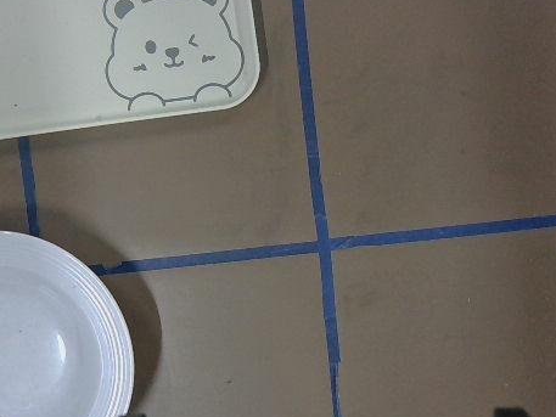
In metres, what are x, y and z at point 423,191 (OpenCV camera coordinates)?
(0.123, -0.014, 0.479)

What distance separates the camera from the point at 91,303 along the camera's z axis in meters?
0.462

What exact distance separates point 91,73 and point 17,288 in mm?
192

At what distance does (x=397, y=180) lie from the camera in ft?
1.571

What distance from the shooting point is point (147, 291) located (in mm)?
488

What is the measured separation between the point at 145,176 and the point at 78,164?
2.29 inches

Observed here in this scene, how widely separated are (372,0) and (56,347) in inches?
15.65

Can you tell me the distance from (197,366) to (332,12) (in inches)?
12.68

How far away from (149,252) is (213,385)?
0.426 feet

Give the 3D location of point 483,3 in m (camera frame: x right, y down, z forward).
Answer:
(0.169, -0.169, 0.469)

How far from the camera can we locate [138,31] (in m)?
0.473

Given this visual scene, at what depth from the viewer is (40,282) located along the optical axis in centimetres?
46.9

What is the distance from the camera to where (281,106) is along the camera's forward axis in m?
0.477

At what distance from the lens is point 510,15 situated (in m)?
0.469

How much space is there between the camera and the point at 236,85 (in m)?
0.474

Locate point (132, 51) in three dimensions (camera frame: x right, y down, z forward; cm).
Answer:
(-12.2, -13.1, 47.4)

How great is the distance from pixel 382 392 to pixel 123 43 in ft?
1.215

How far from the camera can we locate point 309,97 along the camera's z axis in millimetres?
476
